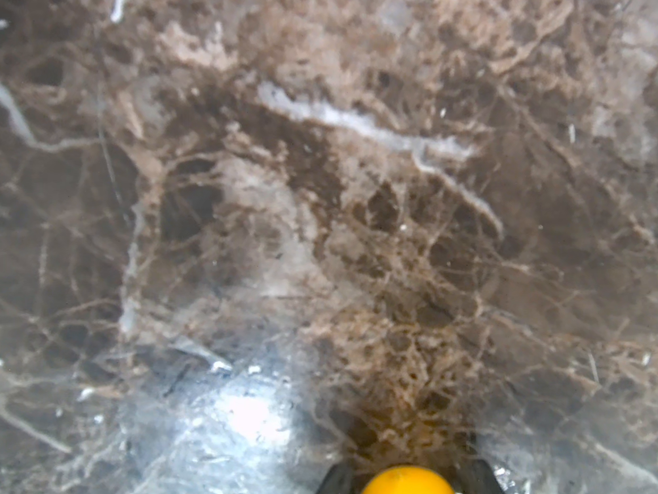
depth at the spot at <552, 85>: 3in.
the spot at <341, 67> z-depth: 3in.
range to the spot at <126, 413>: 4in.
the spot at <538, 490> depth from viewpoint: 3in.
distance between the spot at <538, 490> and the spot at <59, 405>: 5in.
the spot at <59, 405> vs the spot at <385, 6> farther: The spot at <59, 405>.
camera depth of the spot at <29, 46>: 4in.
